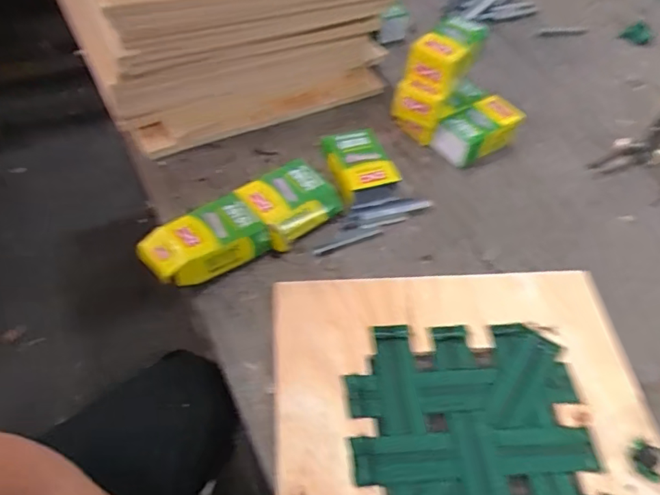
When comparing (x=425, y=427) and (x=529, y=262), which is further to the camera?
(x=529, y=262)

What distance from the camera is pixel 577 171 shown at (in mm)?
801

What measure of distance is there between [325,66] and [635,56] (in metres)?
0.643

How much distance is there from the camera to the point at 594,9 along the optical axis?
1112 mm

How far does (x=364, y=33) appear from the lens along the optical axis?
0.808 metres

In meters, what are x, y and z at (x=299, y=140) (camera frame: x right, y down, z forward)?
(-0.046, -0.164, 0.792)

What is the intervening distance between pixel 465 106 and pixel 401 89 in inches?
4.74

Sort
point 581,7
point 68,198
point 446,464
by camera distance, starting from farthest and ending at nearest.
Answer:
point 68,198 → point 581,7 → point 446,464

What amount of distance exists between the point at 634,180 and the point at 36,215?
1.342 m

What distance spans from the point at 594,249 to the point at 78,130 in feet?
4.292

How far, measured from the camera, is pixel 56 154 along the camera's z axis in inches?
55.59

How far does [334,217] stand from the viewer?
701 mm

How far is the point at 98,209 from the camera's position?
1439 millimetres

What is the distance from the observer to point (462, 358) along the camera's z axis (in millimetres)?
587

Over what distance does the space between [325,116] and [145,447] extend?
53.6 cm

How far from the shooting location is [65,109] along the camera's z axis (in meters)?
1.387

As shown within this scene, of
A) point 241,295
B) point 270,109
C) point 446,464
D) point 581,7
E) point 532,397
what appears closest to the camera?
point 446,464

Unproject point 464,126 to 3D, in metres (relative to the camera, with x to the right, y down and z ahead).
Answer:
(0.197, -0.179, 0.761)

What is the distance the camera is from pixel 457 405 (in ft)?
1.813

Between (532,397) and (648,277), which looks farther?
(648,277)

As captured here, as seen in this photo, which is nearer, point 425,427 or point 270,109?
point 425,427

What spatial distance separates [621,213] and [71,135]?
1.335 meters

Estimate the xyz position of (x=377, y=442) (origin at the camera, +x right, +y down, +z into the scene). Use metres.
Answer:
(0.047, 0.196, 0.521)
